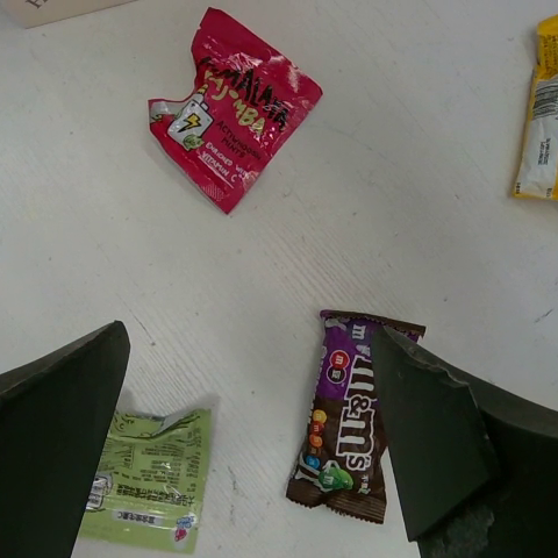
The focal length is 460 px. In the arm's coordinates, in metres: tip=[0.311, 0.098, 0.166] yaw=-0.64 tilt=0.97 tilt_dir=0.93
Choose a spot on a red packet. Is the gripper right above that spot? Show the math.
Red packet: at (252, 98)
Where the gripper would land: (257, 330)
Error right in the image: about -0.004 m
Error up in the image: about 0.151 m
Image right, in the arm's axes = (cos(yaw), sin(yaw)) = (cos(-0.64), sin(-0.64)) = (0.802, -0.597)
Image up, in the arm's axes = (-sin(yaw), cos(yaw)) = (0.597, 0.802)
Move = error right * image right + error up * image up = -0.004 * (0.802, -0.597) + 0.151 * (0.597, 0.802) = (0.087, 0.123) m
New position = tip + move = (0.311, 0.098) + (0.087, 0.123) = (0.398, 0.221) m
Distance to move = sqrt(0.087^2 + 0.123^2) = 0.151 m
Lined up (within 0.02 m)? 0.151 >= 0.02, so no
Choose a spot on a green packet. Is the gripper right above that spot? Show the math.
Green packet: at (144, 502)
Where the gripper would land: (257, 330)
Error right in the image: about -0.071 m
Error up in the image: about -0.110 m
Image right, in the arm's axes = (cos(yaw), sin(yaw)) = (cos(-0.64), sin(-0.64)) = (0.802, -0.597)
Image up, in the arm's axes = (-sin(yaw), cos(yaw)) = (0.597, 0.802)
Move = error right * image right + error up * image up = -0.071 * (0.802, -0.597) + (-0.110) * (0.597, 0.802) = (-0.123, -0.046) m
New position = tip + move = (0.311, 0.098) + (-0.123, -0.046) = (0.188, 0.052) m
Distance to move = sqrt((-0.123)^2 + (-0.046)^2) = 0.131 m
Lined up (within 0.02 m)? 0.131 >= 0.02, so no
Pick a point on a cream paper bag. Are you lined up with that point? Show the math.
Cream paper bag: at (33, 16)
Where the gripper would land: (257, 330)
Error right in the image: about -0.156 m
Error up in the image: about 0.214 m
Image right, in the arm's axes = (cos(yaw), sin(yaw)) = (cos(-0.64), sin(-0.64)) = (0.802, -0.597)
Image up, in the arm's axes = (-sin(yaw), cos(yaw)) = (0.597, 0.802)
Move = error right * image right + error up * image up = -0.156 * (0.802, -0.597) + 0.214 * (0.597, 0.802) = (0.003, 0.265) m
New position = tip + move = (0.311, 0.098) + (0.003, 0.265) = (0.314, 0.363) m
Distance to move = sqrt(0.003^2 + 0.265^2) = 0.265 m
Lined up (within 0.02 m)? 0.265 >= 0.02, so no
